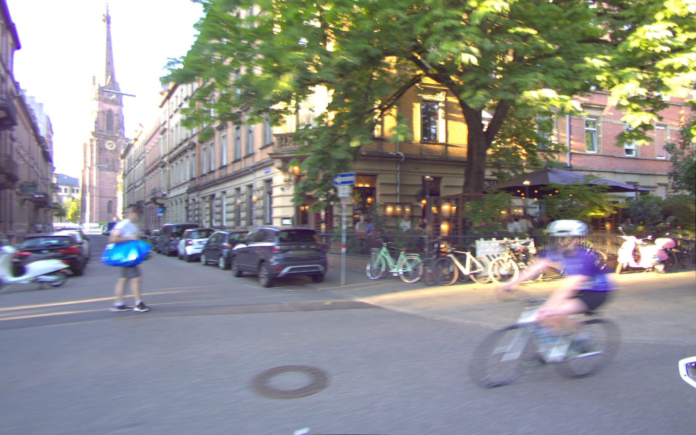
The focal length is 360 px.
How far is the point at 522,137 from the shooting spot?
1373 cm

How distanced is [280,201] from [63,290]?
9208 mm

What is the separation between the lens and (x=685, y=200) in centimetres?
1238

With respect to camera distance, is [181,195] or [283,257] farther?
[181,195]

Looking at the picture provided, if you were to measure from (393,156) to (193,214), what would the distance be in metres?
20.4

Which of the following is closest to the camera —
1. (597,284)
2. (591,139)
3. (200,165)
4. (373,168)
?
(597,284)

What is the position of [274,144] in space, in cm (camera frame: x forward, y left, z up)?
(1564, 334, 316)

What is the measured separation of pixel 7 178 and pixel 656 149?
4068cm

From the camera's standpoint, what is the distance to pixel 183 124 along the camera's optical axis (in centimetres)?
808

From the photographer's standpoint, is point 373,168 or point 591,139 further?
point 591,139

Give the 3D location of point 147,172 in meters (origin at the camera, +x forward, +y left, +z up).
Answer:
(49.06, 27.88, 6.29)

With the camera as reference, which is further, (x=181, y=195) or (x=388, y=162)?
(x=181, y=195)

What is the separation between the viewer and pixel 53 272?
9.48 m

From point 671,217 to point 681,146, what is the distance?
1432 cm

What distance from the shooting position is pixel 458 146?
712 inches

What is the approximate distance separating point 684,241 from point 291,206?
593 inches

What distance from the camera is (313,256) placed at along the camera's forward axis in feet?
31.0

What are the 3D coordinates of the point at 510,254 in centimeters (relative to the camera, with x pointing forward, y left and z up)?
(974, -436, -90)

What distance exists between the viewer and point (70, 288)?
8.60 meters

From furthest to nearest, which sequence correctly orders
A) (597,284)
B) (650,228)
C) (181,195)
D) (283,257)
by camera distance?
(181,195) > (650,228) > (283,257) > (597,284)

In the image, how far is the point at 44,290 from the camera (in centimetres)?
842

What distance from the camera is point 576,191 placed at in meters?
11.3

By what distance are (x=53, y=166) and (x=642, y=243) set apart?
83.9 m
